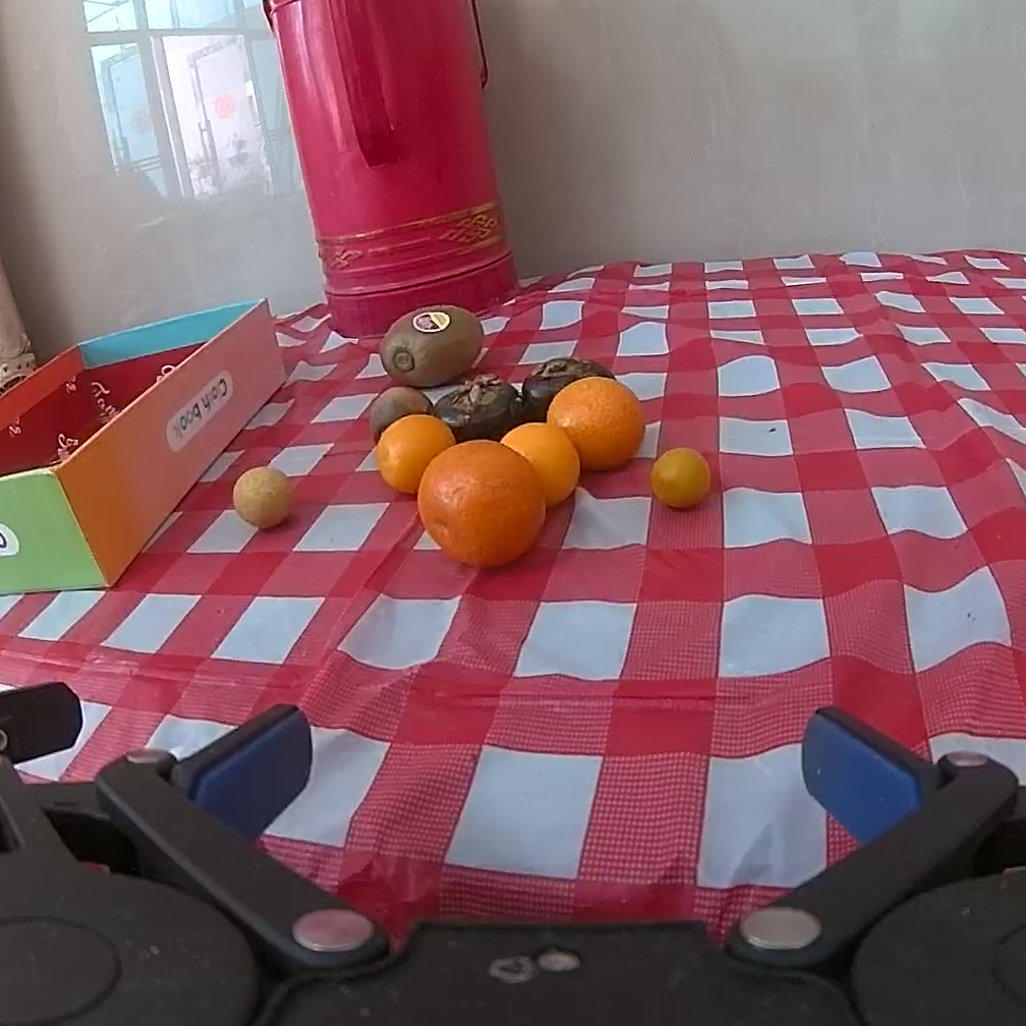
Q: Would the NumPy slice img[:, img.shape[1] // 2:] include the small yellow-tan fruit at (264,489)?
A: no
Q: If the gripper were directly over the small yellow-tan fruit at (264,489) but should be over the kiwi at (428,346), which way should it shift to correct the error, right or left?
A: right
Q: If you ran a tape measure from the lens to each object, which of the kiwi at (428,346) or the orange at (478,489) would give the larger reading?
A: the kiwi
